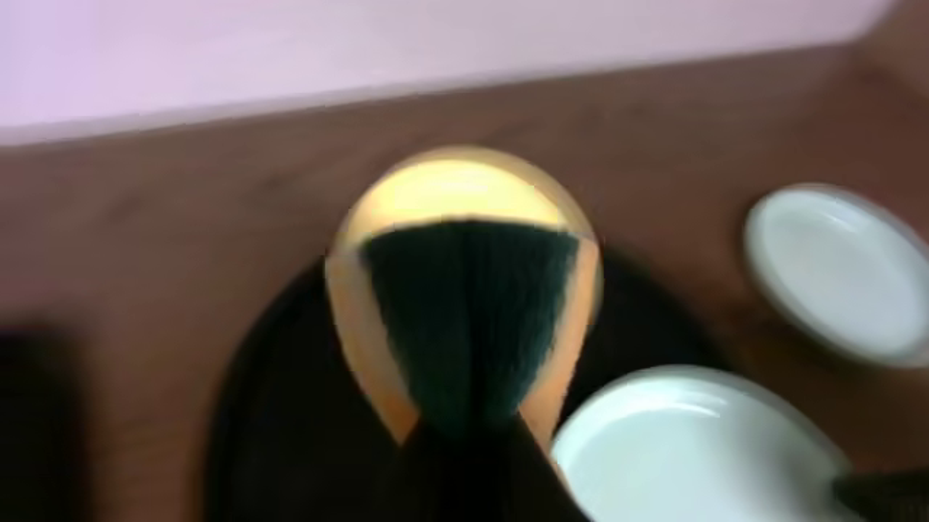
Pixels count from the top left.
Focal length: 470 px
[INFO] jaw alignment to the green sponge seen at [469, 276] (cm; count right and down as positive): (0.1, -3.0)
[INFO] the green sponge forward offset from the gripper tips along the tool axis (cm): 0.9
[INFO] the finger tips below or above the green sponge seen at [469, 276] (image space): below
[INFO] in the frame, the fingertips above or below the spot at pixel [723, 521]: above
